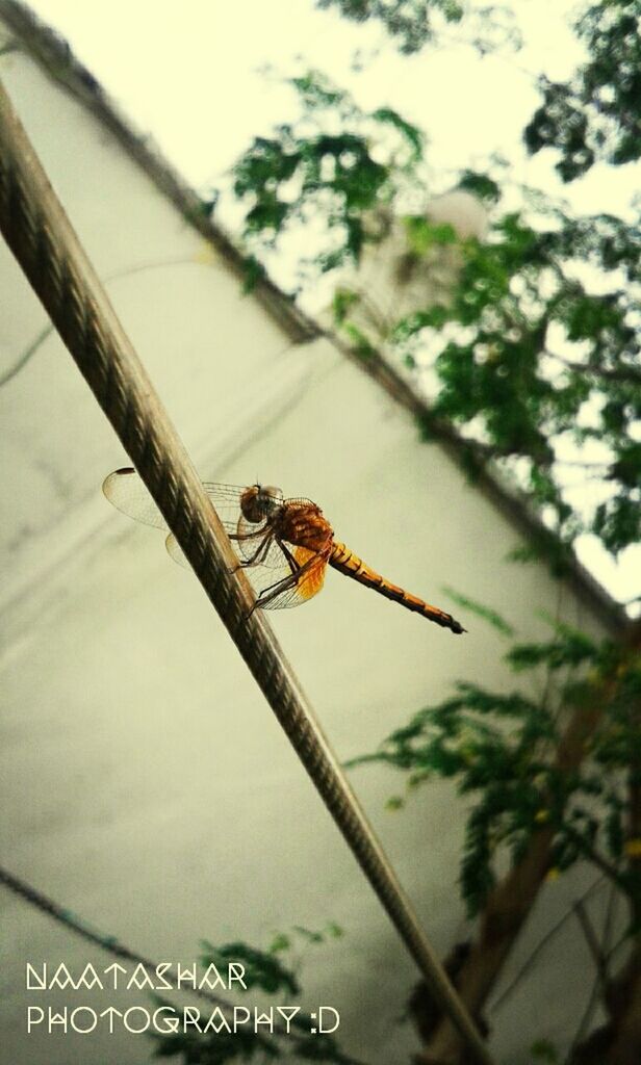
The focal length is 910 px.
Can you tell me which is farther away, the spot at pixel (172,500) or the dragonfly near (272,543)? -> the dragonfly near (272,543)
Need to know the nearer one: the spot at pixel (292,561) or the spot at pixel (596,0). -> the spot at pixel (292,561)
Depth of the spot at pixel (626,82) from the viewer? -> approximately 19.0 cm
